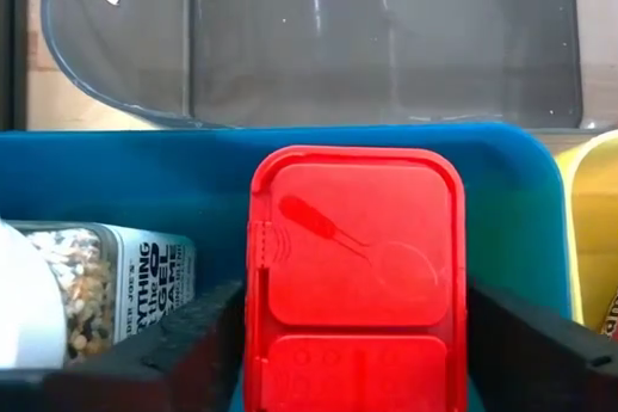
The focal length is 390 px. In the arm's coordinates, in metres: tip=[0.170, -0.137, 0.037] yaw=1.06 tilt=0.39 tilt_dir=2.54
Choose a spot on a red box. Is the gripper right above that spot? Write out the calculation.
Red box: at (354, 318)
Spot straight below the gripper: (350, 286)
Offset right in the picture ≈ -0.003 m
Offset up in the picture ≈ -0.004 m
Picture right, in the arm's axes = (cos(yaw), sin(yaw)) = (cos(1.06), sin(1.06)) = (0.489, 0.872)
Picture up, in the arm's axes = (-sin(yaw), cos(yaw)) = (-0.872, 0.489)
Move = offset right × picture right + offset up × picture up = -0.003 × (0.489, 0.872) + (-0.004) × (-0.872, 0.489) = (0.002, -0.005) m
New position = tip + move = (0.170, -0.137) + (0.002, -0.005) = (0.172, -0.142) m
Length of the move = √(0.002² + (-0.005)²) = 0.005 m
Lined up (within 0.02 m)? 0.005 < 0.02, so yes
